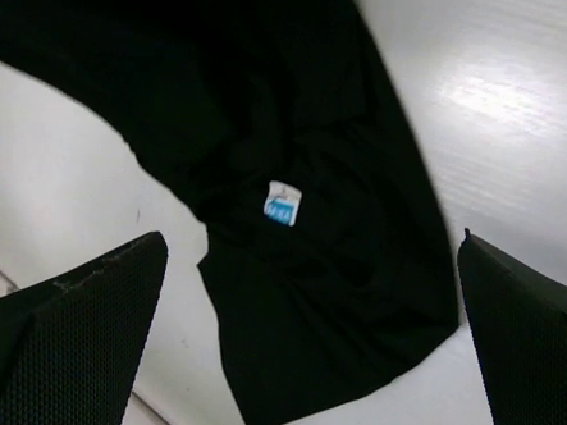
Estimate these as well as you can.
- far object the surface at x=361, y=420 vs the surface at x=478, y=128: The surface at x=361, y=420.
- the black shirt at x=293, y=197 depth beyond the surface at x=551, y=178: 3.8 in.
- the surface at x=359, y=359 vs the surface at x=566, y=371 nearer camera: The surface at x=566, y=371.
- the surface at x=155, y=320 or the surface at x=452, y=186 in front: The surface at x=452, y=186.
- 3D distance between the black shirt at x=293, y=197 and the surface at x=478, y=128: 5.3 in.
